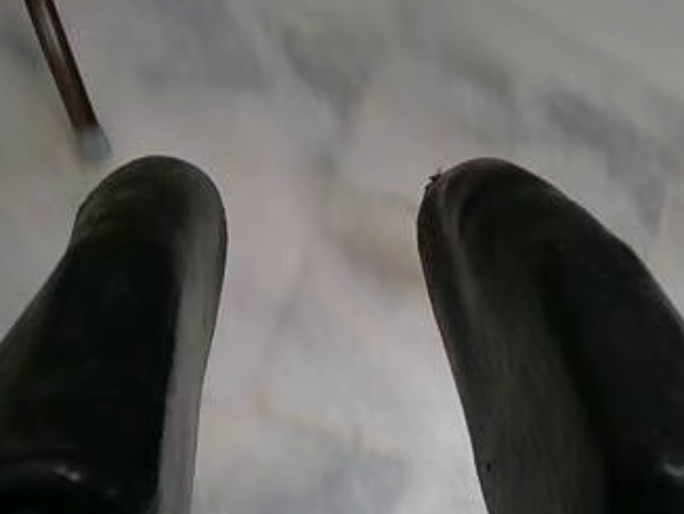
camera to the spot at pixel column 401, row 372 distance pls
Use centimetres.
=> 68.6cm.
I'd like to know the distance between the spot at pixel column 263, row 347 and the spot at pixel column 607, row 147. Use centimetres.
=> 36.1cm.
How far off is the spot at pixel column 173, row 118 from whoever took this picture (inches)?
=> 29.2in.
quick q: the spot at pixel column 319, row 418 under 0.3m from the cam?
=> No.
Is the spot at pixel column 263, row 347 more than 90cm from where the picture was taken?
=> No.
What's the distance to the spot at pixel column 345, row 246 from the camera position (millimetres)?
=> 710mm.
